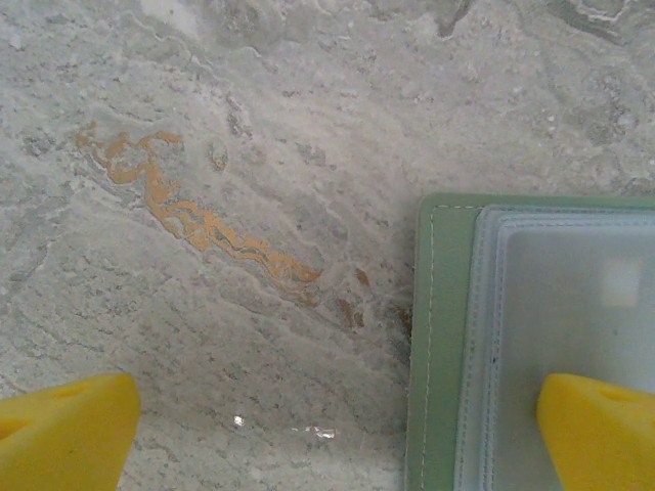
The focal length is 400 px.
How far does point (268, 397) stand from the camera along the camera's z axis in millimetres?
105

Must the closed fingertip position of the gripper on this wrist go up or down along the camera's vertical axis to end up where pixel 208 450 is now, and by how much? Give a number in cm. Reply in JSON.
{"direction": "down", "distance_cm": 2.0}

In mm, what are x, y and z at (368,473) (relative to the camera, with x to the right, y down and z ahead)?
(10, 60, 105)

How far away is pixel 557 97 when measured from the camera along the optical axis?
0.315 ft

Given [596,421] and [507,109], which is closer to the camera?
[596,421]

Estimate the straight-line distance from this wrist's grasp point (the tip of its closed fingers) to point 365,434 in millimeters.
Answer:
19

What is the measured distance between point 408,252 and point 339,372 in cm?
3.6

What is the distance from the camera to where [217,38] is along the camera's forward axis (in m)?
0.099

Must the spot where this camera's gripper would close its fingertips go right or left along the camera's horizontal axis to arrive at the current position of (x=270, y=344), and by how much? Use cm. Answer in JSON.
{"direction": "left", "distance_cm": 1.7}

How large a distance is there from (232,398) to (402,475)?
0.160 ft

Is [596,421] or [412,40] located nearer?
[596,421]

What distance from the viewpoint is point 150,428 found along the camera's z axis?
0.107 meters

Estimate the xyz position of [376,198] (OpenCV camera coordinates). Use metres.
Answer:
(0.011, -0.012, 0.100)

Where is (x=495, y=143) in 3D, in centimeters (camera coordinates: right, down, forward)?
(4.0, -2.5, 9.7)

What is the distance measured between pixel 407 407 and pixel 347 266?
1.56 inches

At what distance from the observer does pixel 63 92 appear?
0.102 m

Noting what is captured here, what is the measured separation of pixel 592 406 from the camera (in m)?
0.075

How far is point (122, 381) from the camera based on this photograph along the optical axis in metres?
0.088

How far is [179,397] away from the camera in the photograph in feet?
0.347

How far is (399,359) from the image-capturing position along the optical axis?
10.2cm

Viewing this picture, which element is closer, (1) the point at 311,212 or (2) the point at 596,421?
(2) the point at 596,421

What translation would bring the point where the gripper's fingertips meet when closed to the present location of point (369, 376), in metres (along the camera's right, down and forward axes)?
(0.008, -0.001, 0.010)

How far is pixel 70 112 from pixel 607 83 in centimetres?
13.3
